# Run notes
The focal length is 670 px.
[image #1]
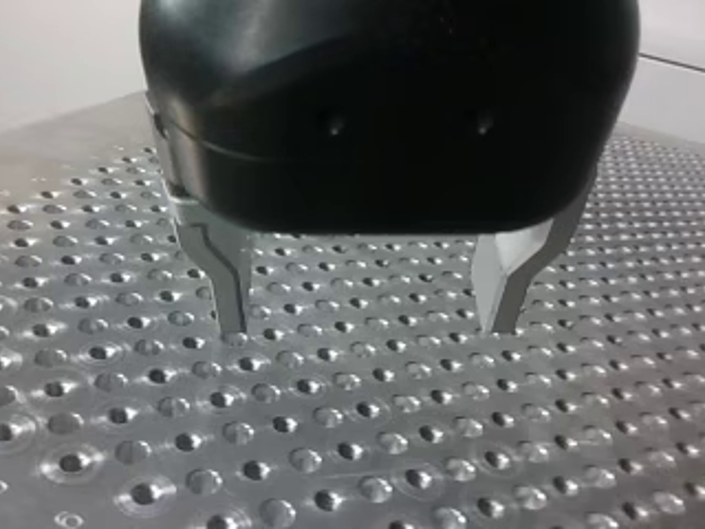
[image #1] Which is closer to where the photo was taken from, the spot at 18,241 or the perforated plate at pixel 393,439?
perforated plate at pixel 393,439
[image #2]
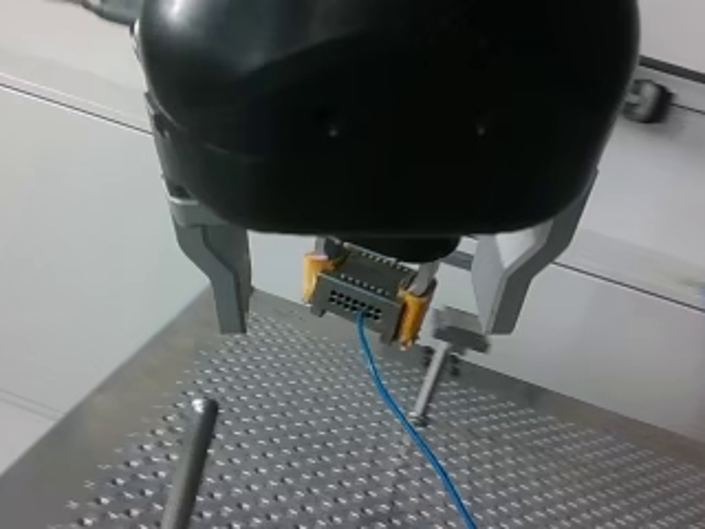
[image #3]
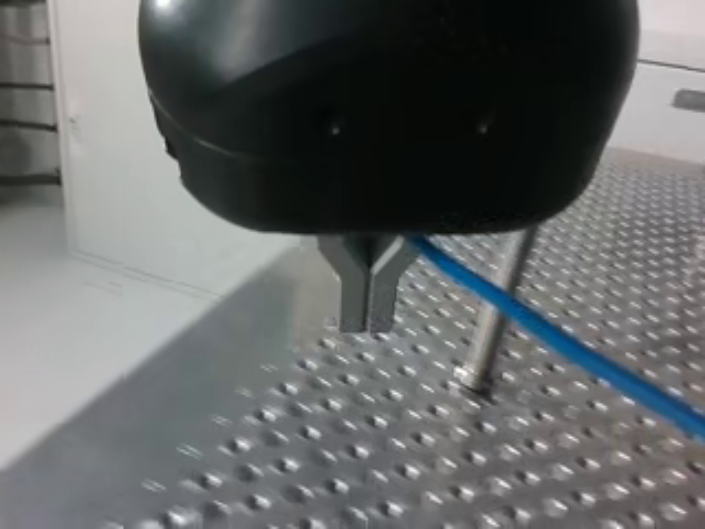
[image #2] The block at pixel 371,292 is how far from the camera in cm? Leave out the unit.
33
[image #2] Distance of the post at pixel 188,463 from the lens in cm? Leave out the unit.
27
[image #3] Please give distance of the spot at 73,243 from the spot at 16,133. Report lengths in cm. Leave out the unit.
44
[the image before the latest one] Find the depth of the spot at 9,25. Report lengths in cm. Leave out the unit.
144
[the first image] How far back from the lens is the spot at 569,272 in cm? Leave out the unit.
33
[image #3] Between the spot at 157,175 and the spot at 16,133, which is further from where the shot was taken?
spot at 16,133
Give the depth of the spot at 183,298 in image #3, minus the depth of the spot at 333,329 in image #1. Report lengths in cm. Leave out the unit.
136
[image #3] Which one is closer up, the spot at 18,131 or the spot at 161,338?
spot at 161,338
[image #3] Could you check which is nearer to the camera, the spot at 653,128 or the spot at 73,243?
spot at 653,128
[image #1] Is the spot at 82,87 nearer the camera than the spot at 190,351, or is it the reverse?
spot at 190,351
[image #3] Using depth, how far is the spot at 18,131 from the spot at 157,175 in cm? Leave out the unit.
65
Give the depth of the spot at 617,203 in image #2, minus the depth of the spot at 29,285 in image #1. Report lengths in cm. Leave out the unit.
114
